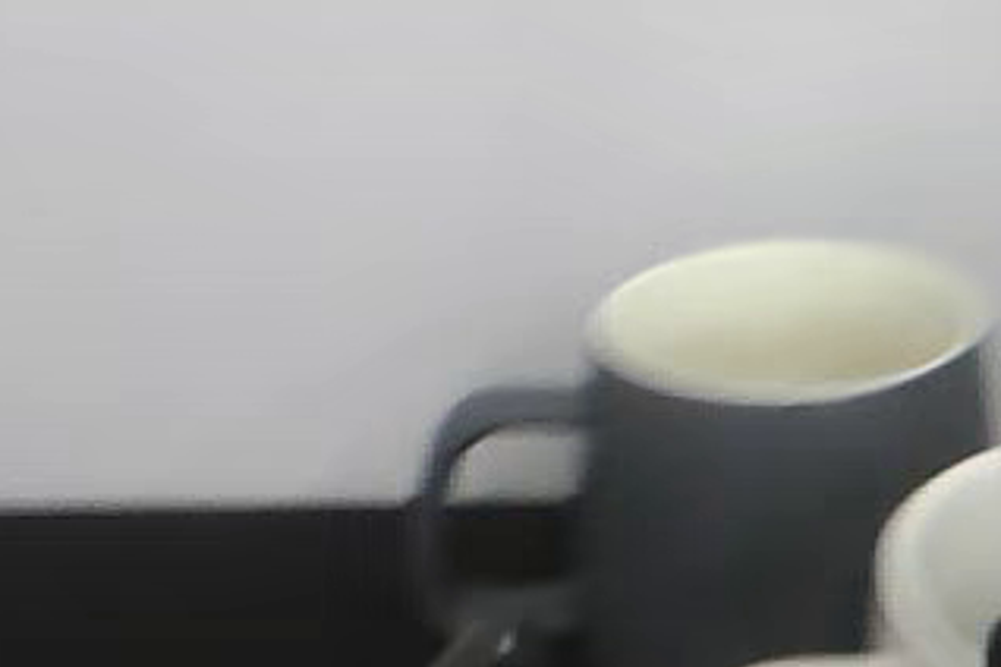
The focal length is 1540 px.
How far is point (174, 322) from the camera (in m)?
0.399
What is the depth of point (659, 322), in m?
0.331
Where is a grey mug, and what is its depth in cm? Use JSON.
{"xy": [845, 401], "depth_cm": 27.6}
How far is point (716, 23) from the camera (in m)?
0.366
